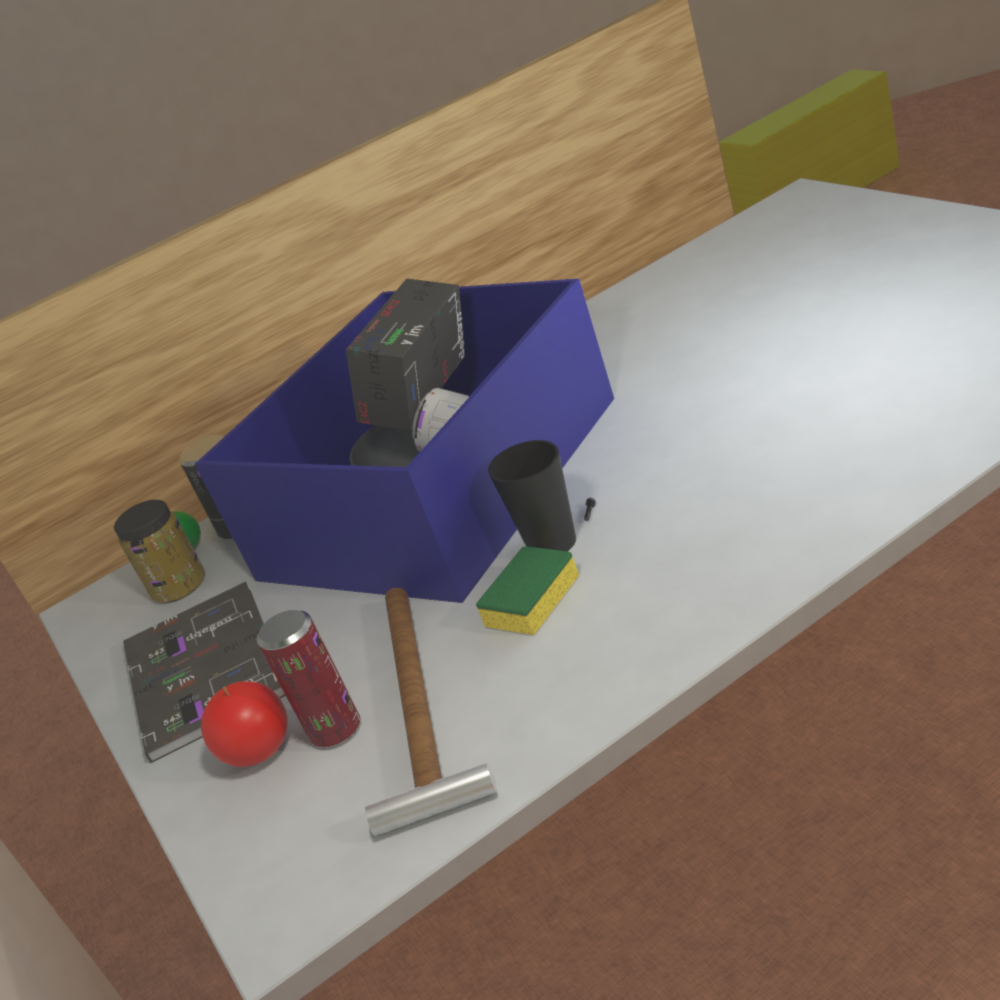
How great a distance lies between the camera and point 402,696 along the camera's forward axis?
116.0 centimetres

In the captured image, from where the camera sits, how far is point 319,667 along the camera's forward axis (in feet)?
3.675

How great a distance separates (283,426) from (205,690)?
35.1 cm

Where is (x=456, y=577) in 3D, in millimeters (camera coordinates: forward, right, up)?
(1282, -45, -81)

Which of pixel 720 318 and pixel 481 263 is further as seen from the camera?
pixel 481 263

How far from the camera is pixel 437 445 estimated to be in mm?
1244

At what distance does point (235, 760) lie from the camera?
114.7cm

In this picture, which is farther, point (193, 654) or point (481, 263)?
point (481, 263)

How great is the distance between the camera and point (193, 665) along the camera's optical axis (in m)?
1.326

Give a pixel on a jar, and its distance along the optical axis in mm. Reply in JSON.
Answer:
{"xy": [159, 551], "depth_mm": 1433}

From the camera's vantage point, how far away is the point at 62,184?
4.900m

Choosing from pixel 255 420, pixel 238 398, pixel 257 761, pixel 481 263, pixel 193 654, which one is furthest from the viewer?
pixel 481 263

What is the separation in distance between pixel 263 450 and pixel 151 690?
31.1 centimetres

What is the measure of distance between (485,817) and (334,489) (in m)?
0.405

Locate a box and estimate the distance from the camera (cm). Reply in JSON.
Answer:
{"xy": [405, 352], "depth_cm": 134.1}

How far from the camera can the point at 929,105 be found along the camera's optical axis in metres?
4.383

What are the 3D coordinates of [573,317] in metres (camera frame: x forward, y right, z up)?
(1.462, 0.087, 0.217)

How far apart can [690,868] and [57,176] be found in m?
4.034

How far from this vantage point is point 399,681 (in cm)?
118.2
